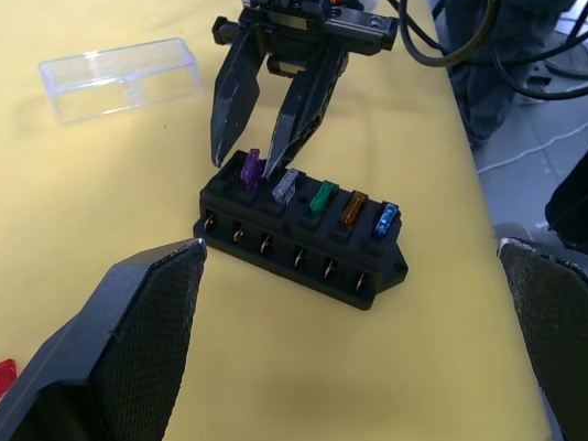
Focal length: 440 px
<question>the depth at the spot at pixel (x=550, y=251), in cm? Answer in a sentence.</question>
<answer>The spot at pixel (x=550, y=251) is at a depth of 8.4 centimeters.</answer>
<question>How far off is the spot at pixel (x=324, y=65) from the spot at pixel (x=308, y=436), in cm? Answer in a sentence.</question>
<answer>The distance separating the spot at pixel (x=308, y=436) and the spot at pixel (x=324, y=65) is roughly 16.6 centimeters.</answer>
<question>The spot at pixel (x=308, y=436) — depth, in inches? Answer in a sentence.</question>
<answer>From the viewpoint of this photo, the spot at pixel (x=308, y=436) is 6.6 inches away.</answer>
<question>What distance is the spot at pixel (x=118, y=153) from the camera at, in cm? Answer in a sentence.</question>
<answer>The camera is separated from the spot at pixel (x=118, y=153) by 26.0 centimeters.</answer>
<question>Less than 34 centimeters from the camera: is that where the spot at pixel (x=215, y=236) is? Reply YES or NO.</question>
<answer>YES</answer>
